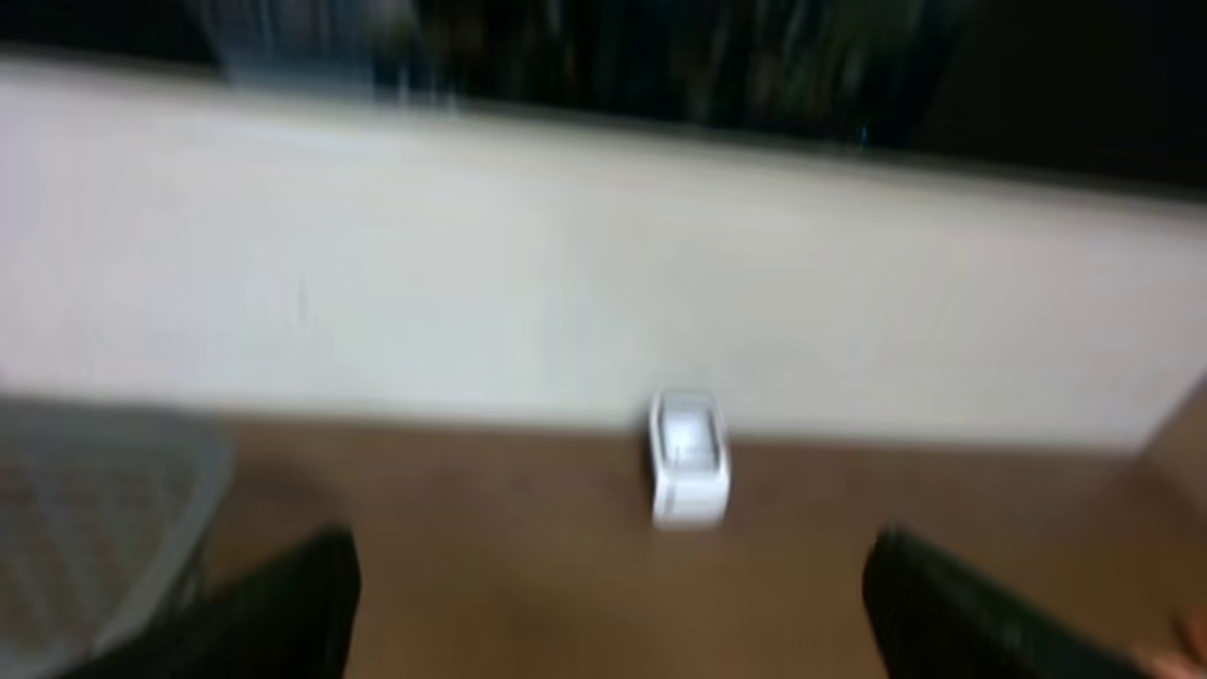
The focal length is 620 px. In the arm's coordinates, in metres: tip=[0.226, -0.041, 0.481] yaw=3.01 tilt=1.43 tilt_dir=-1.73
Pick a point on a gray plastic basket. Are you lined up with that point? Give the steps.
Gray plastic basket: pixel (115, 474)
Where the gripper would land if it went straight down: below the image
Gap right in the image ≈ -0.274 m
Gap up in the image ≈ 0.212 m
Image right, in the arm's axes = (cos(yaw), sin(yaw)) = (cos(3.01), sin(3.01)) = (-0.991, 0.131)
Image up, in the arm's axes = (-sin(yaw), cos(yaw)) = (-0.131, -0.991)
Move = gap right * image right + gap up * image up = -0.274 * (-0.991, 0.131) + 0.212 * (-0.131, -0.991) = (0.244, -0.246) m
Goal = tip + move = (0.226, -0.041) + (0.244, -0.246) = (0.470, -0.287) m
Distance to move = sqrt(0.244^2 + (-0.246)^2) = 0.346 m
Lined up (within 0.02 m)? 0.346 >= 0.02, so no
